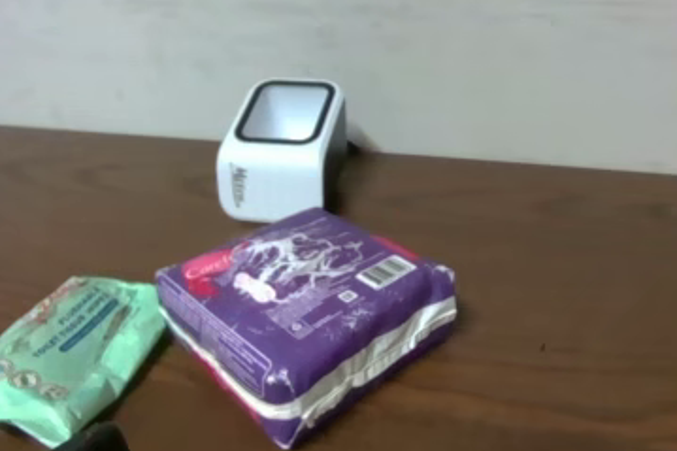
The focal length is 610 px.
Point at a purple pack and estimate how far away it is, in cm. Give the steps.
Location: (310, 304)
Opposite edges: (211, 368), (390, 242)
Size in pixels = sqrt((390 - 211)**2 + (368 - 242)**2) = 219 px
Actual size ~ 11.8 cm
Depth = focal length * actual size / size in pixels = 610 * 11.8 / 219 = 32.9 cm
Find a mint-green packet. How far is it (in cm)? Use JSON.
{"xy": [59, 365], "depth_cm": 31.4}
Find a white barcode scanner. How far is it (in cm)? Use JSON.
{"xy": [281, 157], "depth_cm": 46.8}
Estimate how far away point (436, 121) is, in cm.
59.9
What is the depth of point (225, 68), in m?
0.610
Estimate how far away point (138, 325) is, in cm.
34.8
